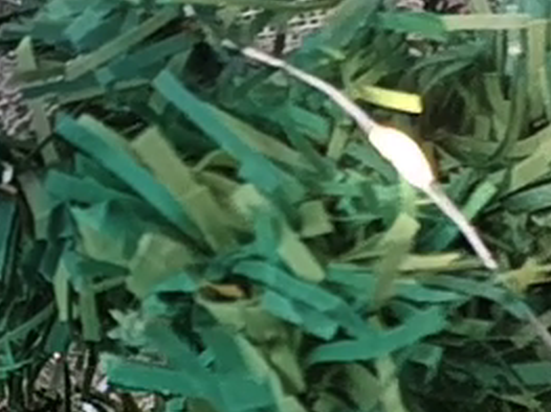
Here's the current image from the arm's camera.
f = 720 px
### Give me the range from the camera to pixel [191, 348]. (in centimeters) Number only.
6.8

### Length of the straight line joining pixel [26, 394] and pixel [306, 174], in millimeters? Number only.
59

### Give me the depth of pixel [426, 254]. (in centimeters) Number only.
7.0

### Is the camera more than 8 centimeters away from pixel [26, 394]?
yes

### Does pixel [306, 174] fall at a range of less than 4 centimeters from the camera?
no

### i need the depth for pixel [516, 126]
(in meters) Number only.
0.079

